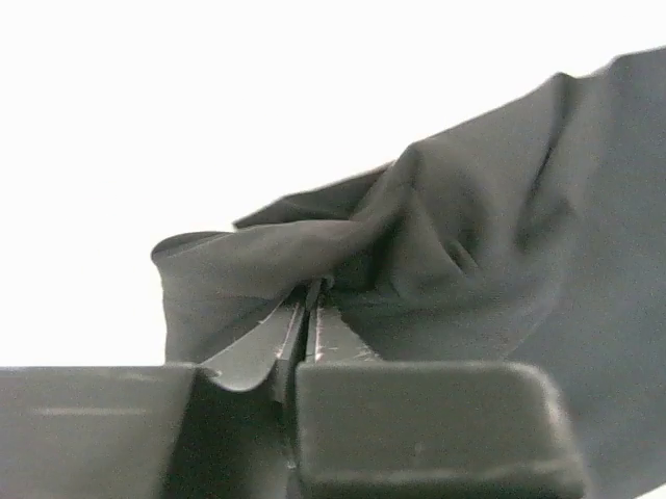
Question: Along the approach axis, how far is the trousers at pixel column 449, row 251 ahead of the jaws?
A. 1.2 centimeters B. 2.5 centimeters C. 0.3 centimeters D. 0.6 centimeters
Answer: B.

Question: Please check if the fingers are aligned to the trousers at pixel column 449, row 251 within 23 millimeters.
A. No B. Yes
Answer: A.

